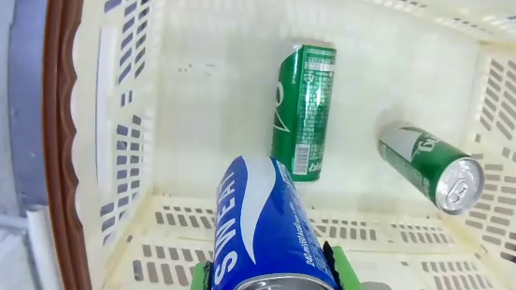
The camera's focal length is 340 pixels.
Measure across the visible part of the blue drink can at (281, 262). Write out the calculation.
True size ≈ 4.5 cm
Endpoints: (213, 262), (326, 262)
Size in pixels = 326 − 213 = 113 px
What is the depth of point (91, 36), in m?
0.151
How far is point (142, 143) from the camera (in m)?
0.311
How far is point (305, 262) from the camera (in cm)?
12.0
